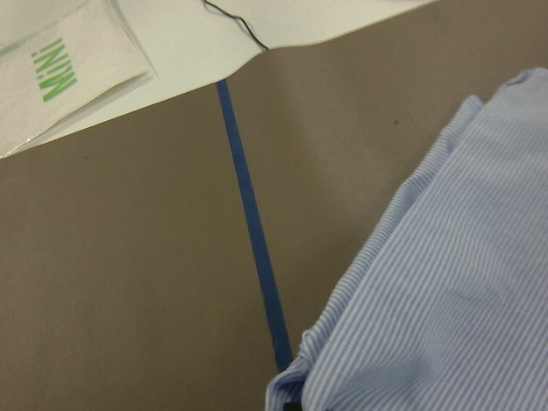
Q1. Give me the direct distance from point (374, 164) to point (414, 174). [centimetres]
A1. Roughly 3.8 cm

Q2. How far does the camera sit from point (374, 164)? [centimetres]
A2. Roughly 28.8 cm

Q3. How far away from the viewer does point (238, 142) sit? [centimetres]
A3. Roughly 33.2 cm

Q4. How far are point (487, 322) and point (306, 181) from each other? [centimetres]
A4. Roughly 14.6 cm

Q5. How far into the scene is point (427, 174), counting from the camera? [centimetres]
A5. Roughly 25.2 cm

Q6. Give me the direct distance from point (238, 142) to point (427, 174). [centimetres]
A6. Roughly 15.1 cm

Q7. Depth reading at point (206, 165)? [centimetres]
A7. Roughly 32.7 cm

Q8. From where this photo was taken, how far away is point (414, 174)? [centimetres]
A8. Roughly 25.6 cm

